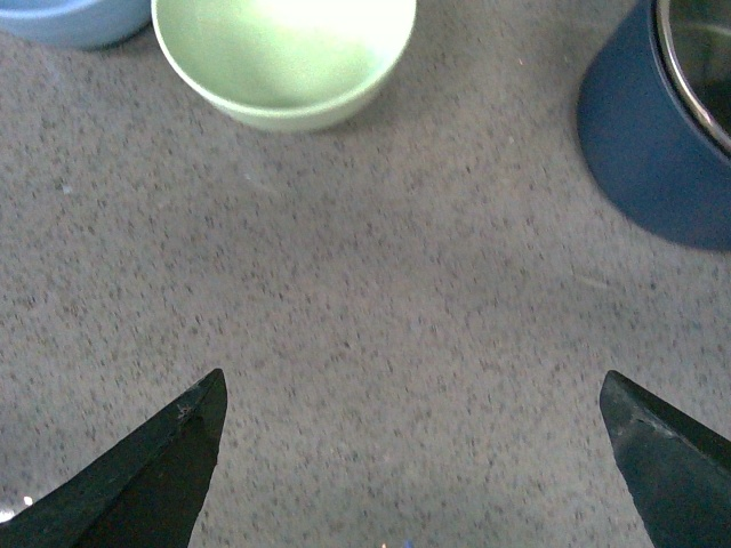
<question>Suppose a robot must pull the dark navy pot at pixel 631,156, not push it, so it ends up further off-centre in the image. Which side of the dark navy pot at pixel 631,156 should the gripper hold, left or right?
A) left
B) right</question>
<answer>B</answer>
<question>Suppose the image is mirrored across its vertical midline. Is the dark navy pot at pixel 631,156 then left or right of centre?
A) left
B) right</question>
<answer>A</answer>
